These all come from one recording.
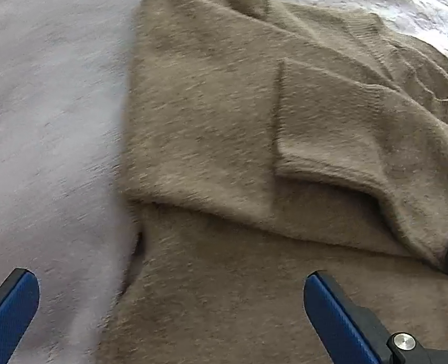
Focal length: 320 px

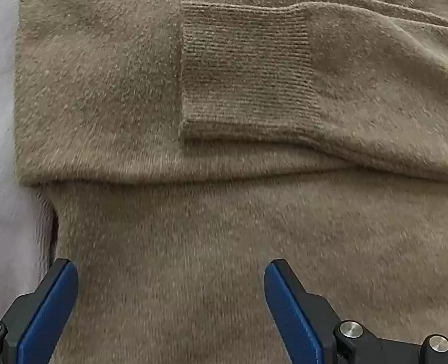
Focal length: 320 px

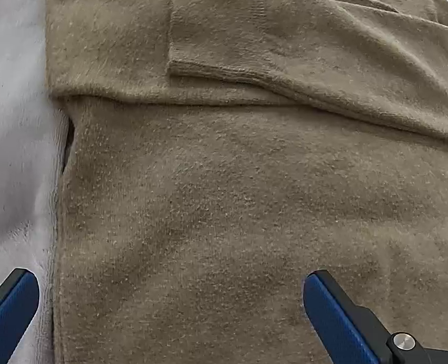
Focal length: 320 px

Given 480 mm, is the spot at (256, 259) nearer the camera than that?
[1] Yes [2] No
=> [1]
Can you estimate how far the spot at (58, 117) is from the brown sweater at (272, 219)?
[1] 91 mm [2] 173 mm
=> [2]
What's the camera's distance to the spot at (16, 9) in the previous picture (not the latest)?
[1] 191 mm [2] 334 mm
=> [1]
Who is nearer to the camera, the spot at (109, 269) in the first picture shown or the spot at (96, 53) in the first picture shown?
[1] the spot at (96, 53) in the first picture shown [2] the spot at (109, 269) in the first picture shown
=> [2]
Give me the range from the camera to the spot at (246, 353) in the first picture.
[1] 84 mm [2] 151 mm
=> [2]
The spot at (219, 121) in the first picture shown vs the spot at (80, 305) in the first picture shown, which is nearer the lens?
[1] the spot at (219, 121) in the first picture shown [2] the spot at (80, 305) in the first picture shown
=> [2]
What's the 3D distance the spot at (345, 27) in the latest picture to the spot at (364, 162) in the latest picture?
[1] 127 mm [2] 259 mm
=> [1]
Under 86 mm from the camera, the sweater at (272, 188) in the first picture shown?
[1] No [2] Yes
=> [1]
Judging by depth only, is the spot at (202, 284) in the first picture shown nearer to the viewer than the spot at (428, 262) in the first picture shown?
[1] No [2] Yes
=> [2]
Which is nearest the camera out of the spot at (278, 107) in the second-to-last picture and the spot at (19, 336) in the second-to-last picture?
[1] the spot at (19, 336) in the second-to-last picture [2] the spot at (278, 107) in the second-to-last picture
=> [1]
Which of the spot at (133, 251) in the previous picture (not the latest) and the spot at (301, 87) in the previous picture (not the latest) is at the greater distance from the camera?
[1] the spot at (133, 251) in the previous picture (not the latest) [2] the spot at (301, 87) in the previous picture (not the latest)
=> [2]
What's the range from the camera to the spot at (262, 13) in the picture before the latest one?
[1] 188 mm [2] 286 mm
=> [1]
